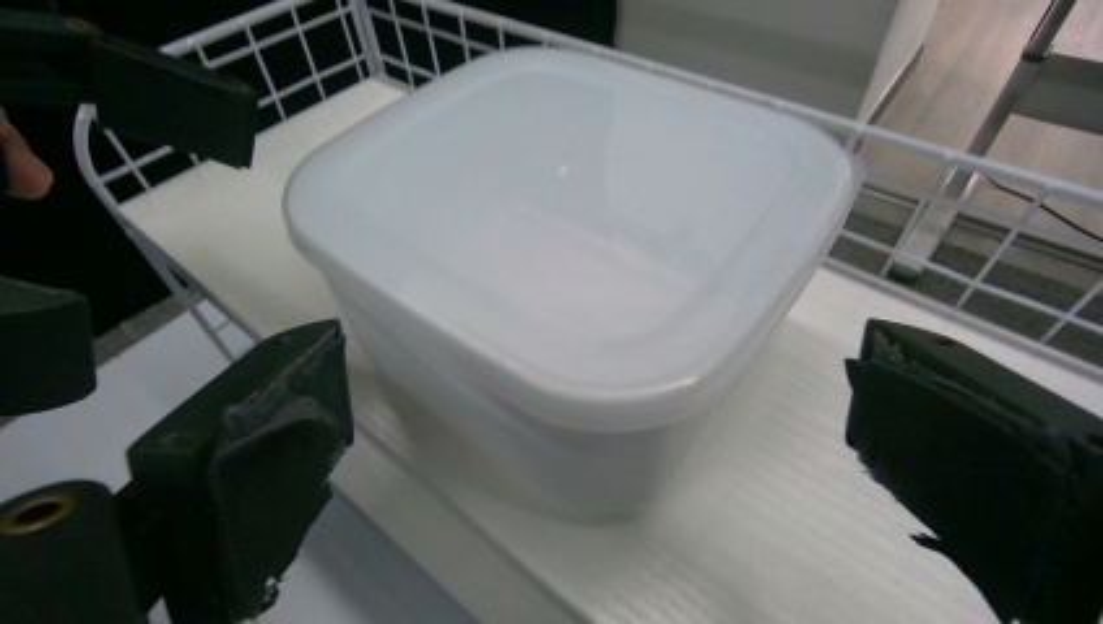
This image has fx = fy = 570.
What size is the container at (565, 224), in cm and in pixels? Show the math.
True size ≈ 12.3 cm
Edges: (424, 412), (653, 77)
Apparent size = √((653 − 424)² + (412 − 77)²) = 406 px
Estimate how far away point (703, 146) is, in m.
0.151
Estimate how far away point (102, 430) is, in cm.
41.3
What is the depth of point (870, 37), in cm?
132.8
